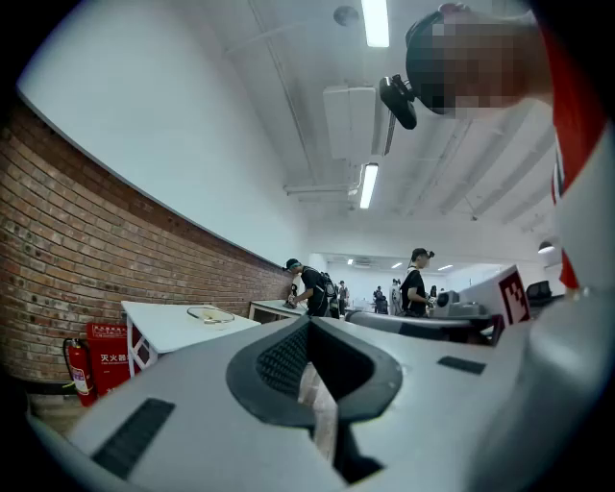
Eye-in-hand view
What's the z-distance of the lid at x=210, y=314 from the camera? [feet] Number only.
2.9

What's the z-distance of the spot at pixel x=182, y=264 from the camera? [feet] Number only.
3.4

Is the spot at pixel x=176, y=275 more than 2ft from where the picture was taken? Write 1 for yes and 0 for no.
1

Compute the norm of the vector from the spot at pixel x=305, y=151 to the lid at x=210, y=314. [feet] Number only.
8.1

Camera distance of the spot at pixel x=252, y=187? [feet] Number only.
5.6

